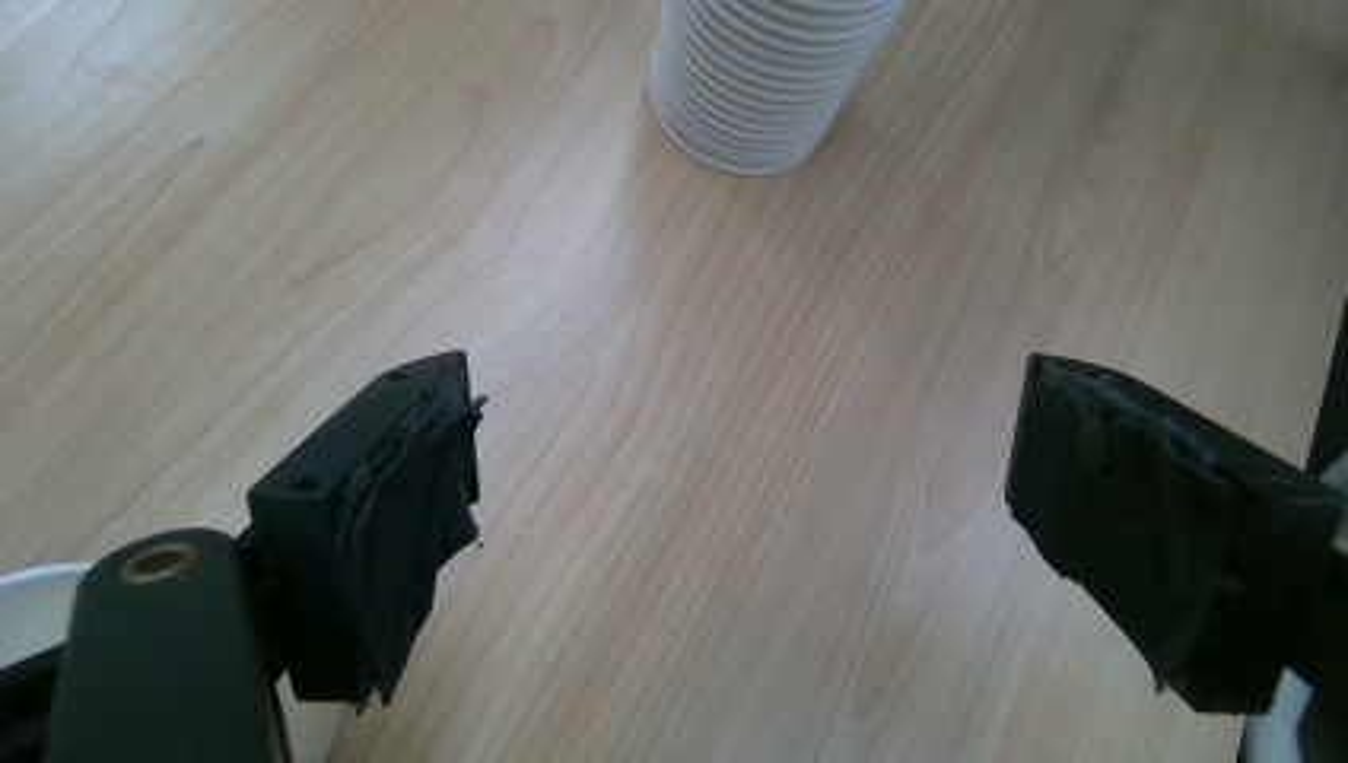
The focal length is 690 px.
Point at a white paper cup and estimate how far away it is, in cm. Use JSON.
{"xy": [761, 61], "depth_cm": 20.9}
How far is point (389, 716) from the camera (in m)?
0.193
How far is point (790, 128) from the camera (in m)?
0.240
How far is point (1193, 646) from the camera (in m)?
0.069
